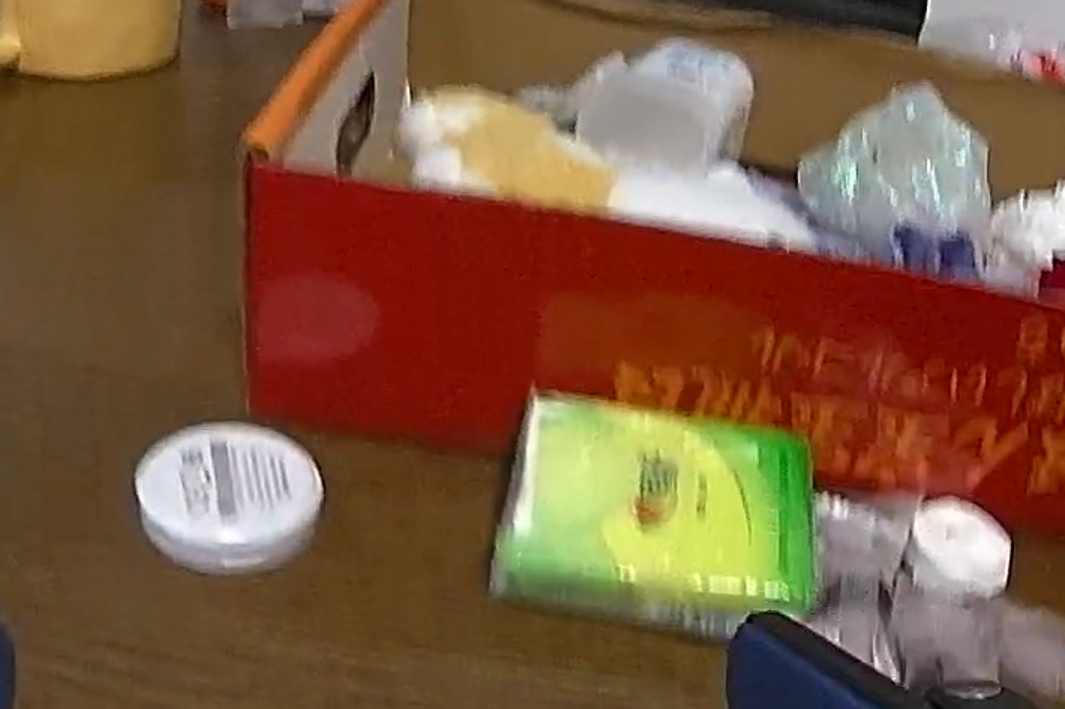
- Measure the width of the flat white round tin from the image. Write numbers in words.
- forty-one millimetres
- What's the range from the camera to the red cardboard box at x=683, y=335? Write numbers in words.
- two hundred forty-four millimetres
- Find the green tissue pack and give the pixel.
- x=660, y=514
